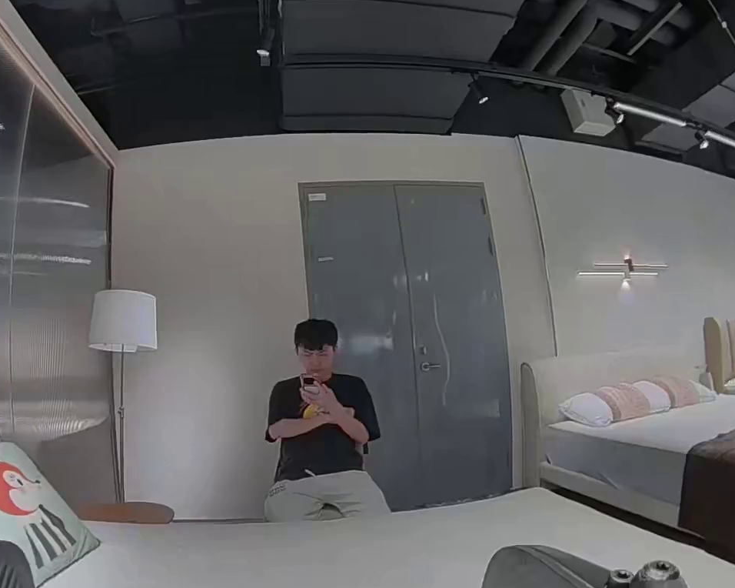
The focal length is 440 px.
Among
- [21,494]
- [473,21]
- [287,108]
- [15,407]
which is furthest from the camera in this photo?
[287,108]

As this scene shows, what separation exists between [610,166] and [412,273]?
2402mm

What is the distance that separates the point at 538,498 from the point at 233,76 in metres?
3.545

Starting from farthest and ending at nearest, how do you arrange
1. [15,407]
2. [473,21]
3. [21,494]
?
1. [473,21]
2. [15,407]
3. [21,494]

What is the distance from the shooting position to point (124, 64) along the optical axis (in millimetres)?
3137

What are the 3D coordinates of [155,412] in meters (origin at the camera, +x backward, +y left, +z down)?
(-2.592, 1.395, 0.783)

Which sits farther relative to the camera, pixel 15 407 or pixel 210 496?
pixel 210 496

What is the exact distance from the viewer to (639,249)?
144.46 inches

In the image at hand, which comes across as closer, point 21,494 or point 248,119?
point 21,494

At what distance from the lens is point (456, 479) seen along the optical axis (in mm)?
2993

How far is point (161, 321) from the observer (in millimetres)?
2742

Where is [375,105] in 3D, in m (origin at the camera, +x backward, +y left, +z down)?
(-3.082, -0.108, -1.382)

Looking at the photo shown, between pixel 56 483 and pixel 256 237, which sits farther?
pixel 256 237

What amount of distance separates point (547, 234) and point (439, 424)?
177.8 centimetres

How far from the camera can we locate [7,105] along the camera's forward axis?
4.783ft

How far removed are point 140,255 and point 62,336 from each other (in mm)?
1013

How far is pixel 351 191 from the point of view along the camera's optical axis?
323.8 centimetres

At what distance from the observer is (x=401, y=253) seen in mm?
3219

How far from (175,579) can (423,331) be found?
252.9 cm

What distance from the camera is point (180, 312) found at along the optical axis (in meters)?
2.783

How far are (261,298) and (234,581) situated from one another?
225.2 centimetres

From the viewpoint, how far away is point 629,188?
3.795 meters

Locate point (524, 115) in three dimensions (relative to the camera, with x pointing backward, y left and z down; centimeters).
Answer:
(-374.1, -149.7, -163.3)
